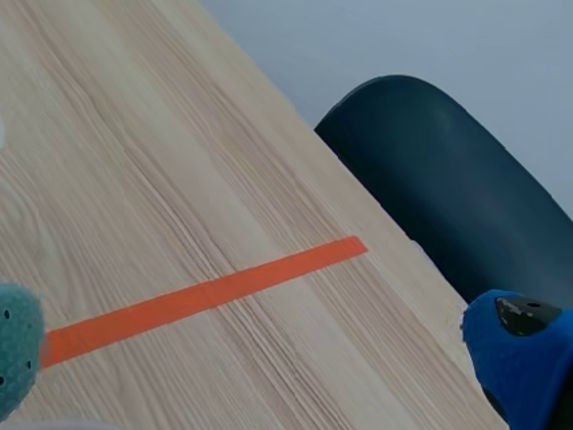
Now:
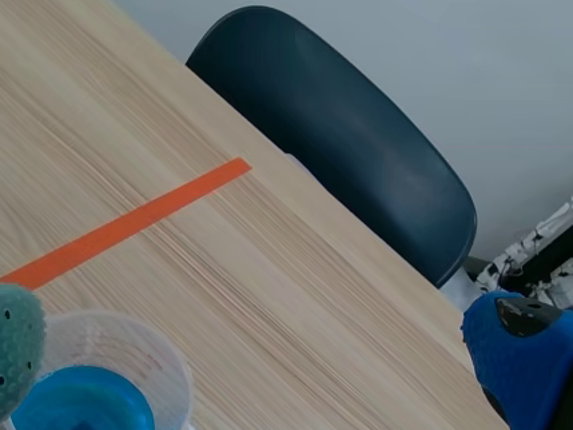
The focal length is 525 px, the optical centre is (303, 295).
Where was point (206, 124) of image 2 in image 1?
[323, 194]
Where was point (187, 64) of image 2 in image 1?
[316, 130]
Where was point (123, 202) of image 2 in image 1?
[205, 268]
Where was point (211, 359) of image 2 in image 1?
out of view
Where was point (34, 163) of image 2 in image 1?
[113, 209]
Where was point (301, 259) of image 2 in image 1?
[412, 373]
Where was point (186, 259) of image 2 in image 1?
[265, 351]
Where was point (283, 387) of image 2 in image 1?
out of view
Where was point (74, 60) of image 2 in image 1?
[191, 109]
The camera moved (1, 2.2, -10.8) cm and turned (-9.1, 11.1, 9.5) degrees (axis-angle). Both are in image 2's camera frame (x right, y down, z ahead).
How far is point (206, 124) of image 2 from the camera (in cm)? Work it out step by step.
In image 1: (323, 194)
Lens distortion: small
Corrected for the turn = (323, 194) rotated by (9.1, -11.1, -9.5) degrees = (194, 109)
Shift in y = 109 - 124 = -15 px
Pixels from centre = 109 - 295 = -186 px
Depth = (focal length * move down - pixels from centre * move ahead) / shift = (525 * 2.2 - (-186) * (-10.8)) / (-15) = (1155 - 2008.8) / (-15) = -853.8 / (-15) = 56.9 cm
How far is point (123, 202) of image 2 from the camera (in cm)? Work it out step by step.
In image 1: (205, 268)
Lens distortion: small
Corrected for the turn = (205, 268) rotated by (9.1, -11.1, -9.5) degrees = (81, 206)
Shift in x = 81 - 123 = -42 px
Pixels from centre = 81 - 303 = -222 px
Depth = (focal length * move right - pixels from centre * move ahead) / shift = (525 * 1 - (-222) * (-10.8)) / (-42) = (525 - 2397.6) / (-42) = -1872.6 / (-42) = 44.6 cm
